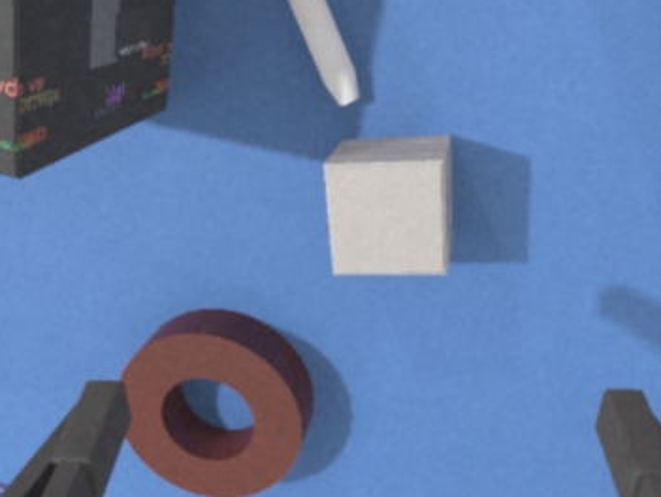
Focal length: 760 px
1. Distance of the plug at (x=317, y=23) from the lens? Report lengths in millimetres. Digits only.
208
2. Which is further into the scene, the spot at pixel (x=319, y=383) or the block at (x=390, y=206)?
spot at pixel (x=319, y=383)
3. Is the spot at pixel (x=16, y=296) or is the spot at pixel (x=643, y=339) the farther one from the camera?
spot at pixel (x=16, y=296)
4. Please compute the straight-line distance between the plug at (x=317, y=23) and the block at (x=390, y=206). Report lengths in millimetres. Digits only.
54
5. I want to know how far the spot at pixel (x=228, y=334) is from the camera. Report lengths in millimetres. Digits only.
240
